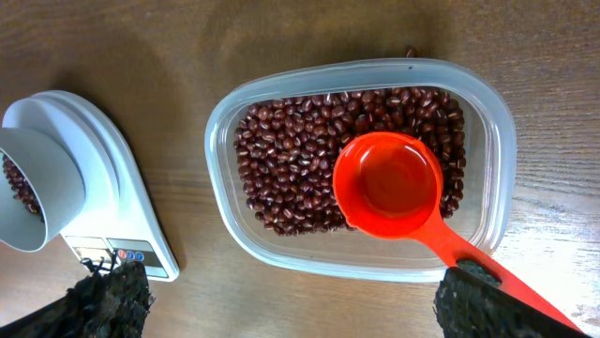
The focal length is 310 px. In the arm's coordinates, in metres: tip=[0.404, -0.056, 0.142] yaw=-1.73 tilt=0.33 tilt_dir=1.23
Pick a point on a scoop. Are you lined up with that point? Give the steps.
Scoop: at (388, 178)
Where the gripper would land: (350, 171)
Error right in the picture ≈ 0.022 m
Error up in the picture ≈ -0.004 m
Picture right, in the arm's axes = (cos(yaw), sin(yaw)) = (cos(-1.73), sin(-1.73)) = (-0.159, -0.987)
Picture up, in the arm's axes = (-sin(yaw), cos(yaw)) = (0.987, -0.159)
Move = error right × picture right + error up × picture up = 0.022 × (-0.159, -0.987) + (-0.004) × (0.987, -0.159) = (-0.007, -0.021) m
New position = tip + move = (0.404, -0.056) + (-0.007, -0.021) = (0.397, -0.077) m
Distance to move = √((-0.007)² + (-0.021)²) = 0.022 m
Lined up (within 0.02 m)? 0.022 ≥ 0.02, so no
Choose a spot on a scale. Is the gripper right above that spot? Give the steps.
Scale: at (115, 225)
Where the gripper would land: (350, 171)
Error right in the picture ≈ -0.254 m
Error up in the picture ≈ -0.110 m
Picture right, in the arm's axes = (cos(yaw), sin(yaw)) = (cos(-1.73), sin(-1.73)) = (-0.159, -0.987)
Picture up, in the arm's axes = (-sin(yaw), cos(yaw)) = (0.987, -0.159)
Move = error right × picture right + error up × picture up = -0.254 × (-0.159, -0.987) + (-0.110) × (0.987, -0.159) = (-0.068, 0.268) m
New position = tip + move = (0.404, -0.056) + (-0.068, 0.268) = (0.336, 0.212) m
Distance to move = √((-0.068)² + 0.268²) = 0.276 m
Lined up (within 0.02 m)? 0.276 ≥ 0.02, so no
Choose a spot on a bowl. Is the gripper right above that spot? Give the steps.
Bowl: at (38, 156)
Where the gripper would land: (350, 171)
Error right in the picture ≈ -0.263 m
Error up in the picture ≈ -0.016 m (as if seen from straight overhead; perspective puts the point's pixel above the landing spot)
Picture right, in the arm's axes = (cos(yaw), sin(yaw)) = (cos(-1.73), sin(-1.73)) = (-0.159, -0.987)
Picture up, in the arm's axes = (-sin(yaw), cos(yaw)) = (0.987, -0.159)
Move = error right × picture right + error up × picture up = -0.263 × (-0.159, -0.987) + (-0.016) × (0.987, -0.159) = (0.026, 0.262) m
New position = tip + move = (0.404, -0.056) + (0.026, 0.262) = (0.430, 0.206) m
Distance to move = √(0.026² + 0.262²) = 0.263 m
Lined up (within 0.02 m)? 0.263 ≥ 0.02, so no
